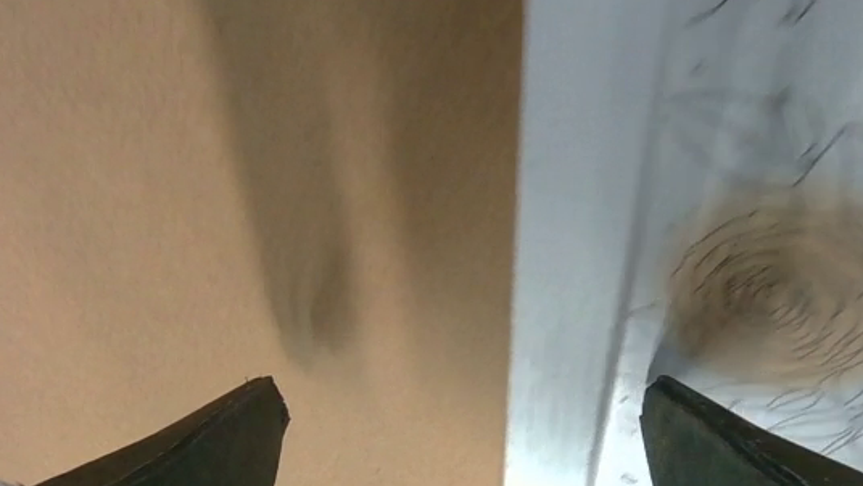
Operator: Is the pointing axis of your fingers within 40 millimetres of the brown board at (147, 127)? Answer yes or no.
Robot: no
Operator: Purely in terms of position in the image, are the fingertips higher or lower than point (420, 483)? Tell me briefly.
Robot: In the image, the fingertips appear higher than point (420, 483).
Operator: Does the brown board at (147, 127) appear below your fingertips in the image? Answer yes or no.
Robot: No.
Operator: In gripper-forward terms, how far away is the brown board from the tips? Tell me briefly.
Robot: Roughly 50 millimetres.
